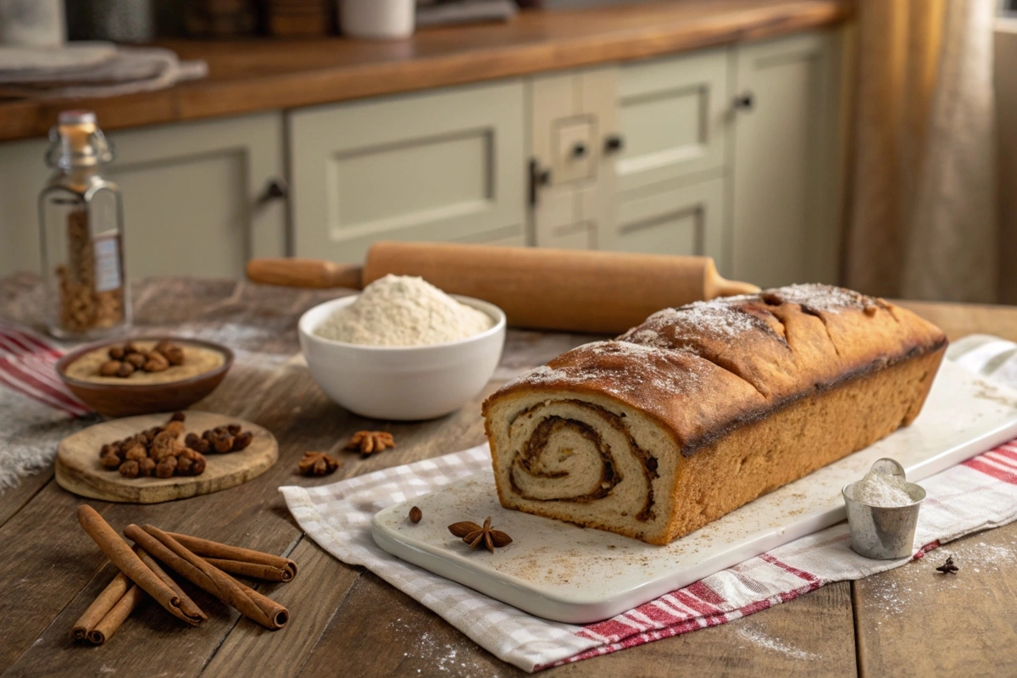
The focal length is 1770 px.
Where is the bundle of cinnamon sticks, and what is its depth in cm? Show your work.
Pixel: (164, 587)
Opposite edges: (116, 575), (291, 580)
Size in pixels = √((291 - 116)² + (580 - 575)²) = 175 px
Real size ≈ 9.2 cm
Distance = focal length × real size / size in pixels = 1770 × 9.2 / 175 = 93.1 cm
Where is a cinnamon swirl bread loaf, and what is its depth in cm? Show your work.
Pixel: (708, 407)
Opposite edges: (497, 468), (944, 337)
Size in pixels = √((944 - 497)² + (468 - 337)²) = 466 px
Real size ≈ 26.5 cm
Distance = focal length × real size / size in pixels = 1770 × 26.5 / 466 = 100.7 cm
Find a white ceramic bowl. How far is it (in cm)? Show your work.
Pixel: (402, 368)
Opposite edges: (308, 366), (493, 368)
Size in pixels = √((493 - 308)² + (368 - 366)²) = 185 px
Real size ≈ 11.9 cm
Distance = focal length × real size / size in pixels = 1770 × 11.9 / 185 = 113.9 cm
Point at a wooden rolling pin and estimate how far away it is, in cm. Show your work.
Pixel: (528, 279)
Opposite edges: (247, 266), (756, 291)
Size in pixels = √((756 - 247)² + (291 - 266)²) = 510 px
Real size ≈ 37.3 cm
Distance = focal length × real size / size in pixels = 1770 × 37.3 / 510 = 129.5 cm
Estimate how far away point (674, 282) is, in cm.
125.9
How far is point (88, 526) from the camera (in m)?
0.978
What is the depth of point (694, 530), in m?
0.982
